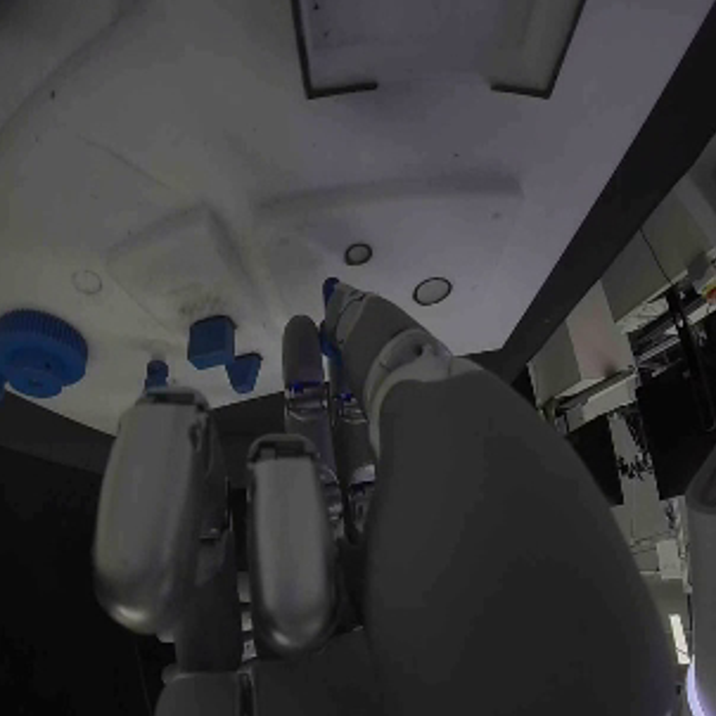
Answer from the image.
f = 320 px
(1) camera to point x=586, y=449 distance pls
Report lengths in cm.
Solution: 119.2 cm
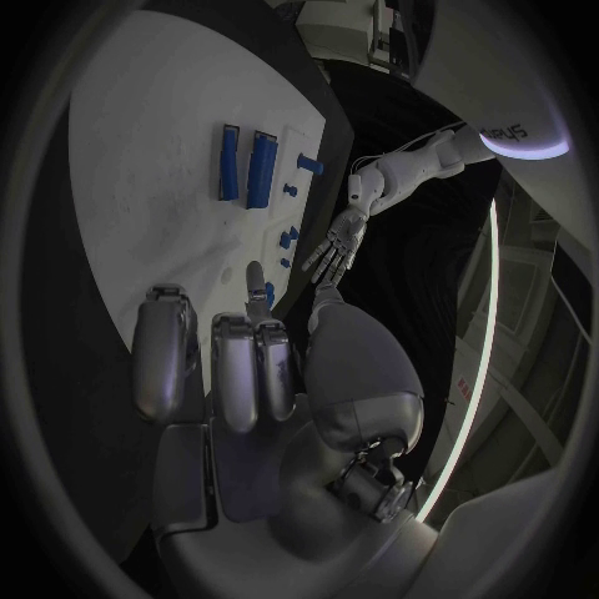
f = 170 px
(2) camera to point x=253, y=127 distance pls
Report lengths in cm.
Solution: 14.9 cm
